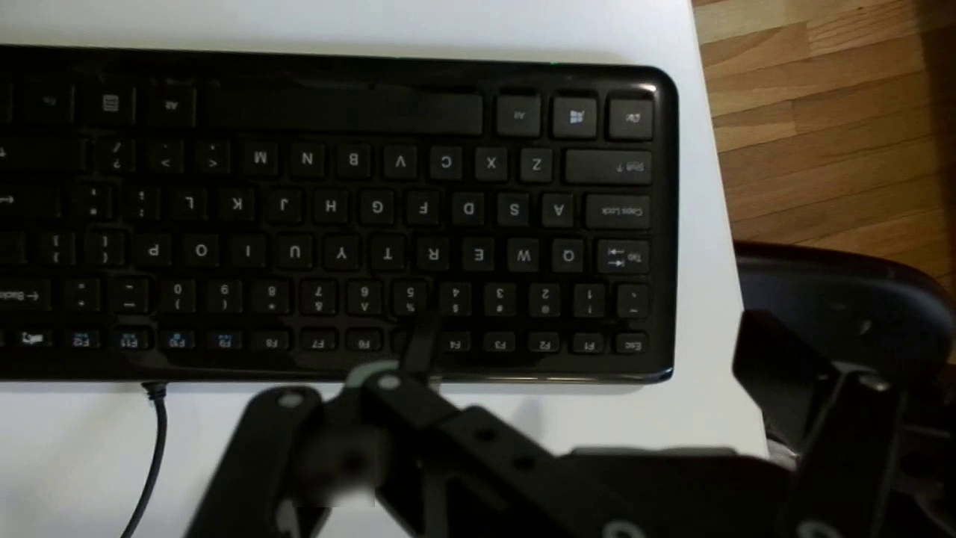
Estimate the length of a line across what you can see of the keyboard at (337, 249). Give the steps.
Physical span ≈ 13.6 cm
Endpoints: (337, 379), (339, 57)
Span in pixels = √((339 − 337)² + (379 − 57)²) = 322 px
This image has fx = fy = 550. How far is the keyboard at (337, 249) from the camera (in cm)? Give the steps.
Depth = focal length × physical span ÷ span in pixels = 550 × 13.6 ÷ 322 = 23.2 cm
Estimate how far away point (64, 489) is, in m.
0.254
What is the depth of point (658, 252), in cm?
23.6
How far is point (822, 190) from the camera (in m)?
0.973
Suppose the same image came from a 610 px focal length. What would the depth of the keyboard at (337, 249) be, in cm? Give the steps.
Depth = focal length × physical span ÷ span in pixels = 610 × 13.6 ÷ 322 = 25.8 cm
